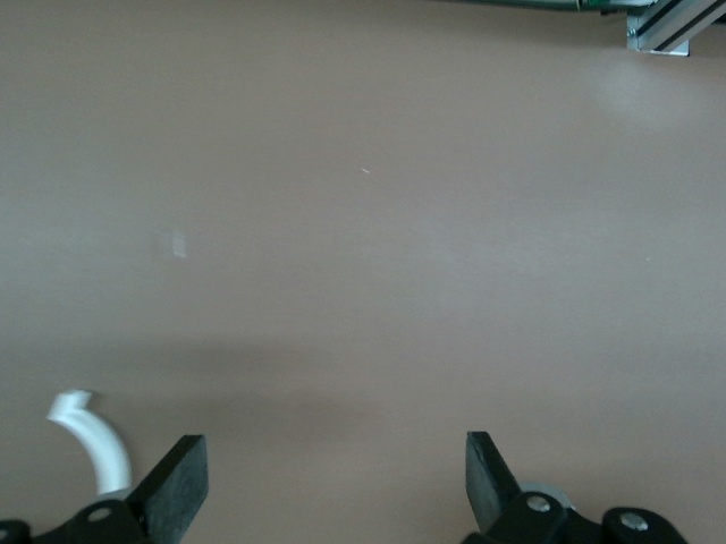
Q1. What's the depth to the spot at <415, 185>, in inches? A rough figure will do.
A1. 18

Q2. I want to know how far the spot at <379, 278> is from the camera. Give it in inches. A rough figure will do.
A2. 18

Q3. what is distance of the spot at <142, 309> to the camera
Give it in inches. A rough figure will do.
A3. 17

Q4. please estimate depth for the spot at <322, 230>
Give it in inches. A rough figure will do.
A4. 18

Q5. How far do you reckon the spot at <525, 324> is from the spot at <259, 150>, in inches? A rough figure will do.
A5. 13

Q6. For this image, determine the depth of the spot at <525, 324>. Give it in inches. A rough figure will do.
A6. 19

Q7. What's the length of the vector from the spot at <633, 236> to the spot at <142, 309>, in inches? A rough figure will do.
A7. 21

